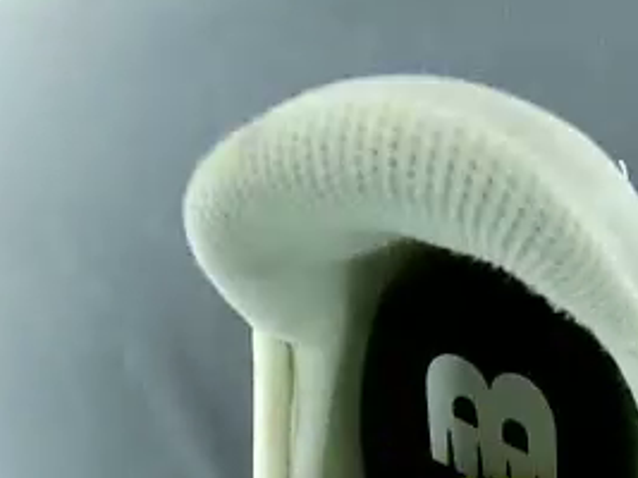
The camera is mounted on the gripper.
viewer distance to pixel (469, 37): 16.9 centimeters
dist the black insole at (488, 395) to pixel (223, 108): 17.0 centimeters
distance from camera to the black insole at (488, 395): 10.0 centimeters
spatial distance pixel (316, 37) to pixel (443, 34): 5.6 centimeters
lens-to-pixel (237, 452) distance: 17.8 centimeters
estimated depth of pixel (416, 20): 18.2 centimeters
